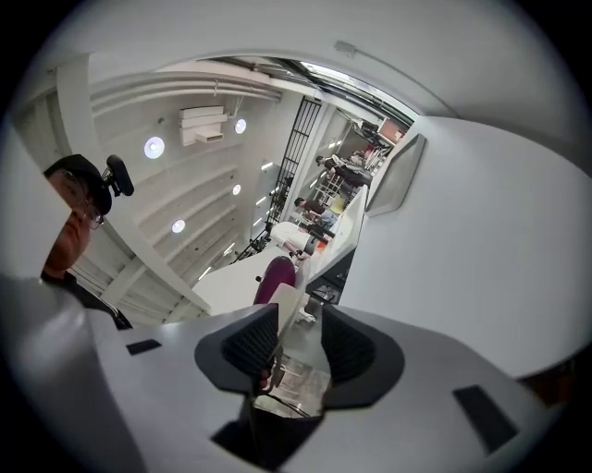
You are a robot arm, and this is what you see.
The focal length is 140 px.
Q: I'm checking: the point at x=364, y=320 further than 0.03 m from the camera? True or false?
A: True
Q: I'm checking: the point at x=209, y=283 further than 5 m from the camera? True or false?
A: False
Q: I'm checking: the point at x=182, y=205 further than 5.8 m from the camera? True or false?
A: False
Q: I'm checking: the point at x=295, y=108 further than 6.6 m from the camera? True or false?
A: False
Q: I'm checking: the point at x=288, y=169 further than 4 m from the camera? True or false?
A: True
Q: I'm checking: the point at x=349, y=323 further than 0.2 m from the camera? True or false?
A: False
Q: Depth estimate for the point at x=358, y=270, please. [m]
A: Approx. 0.48 m
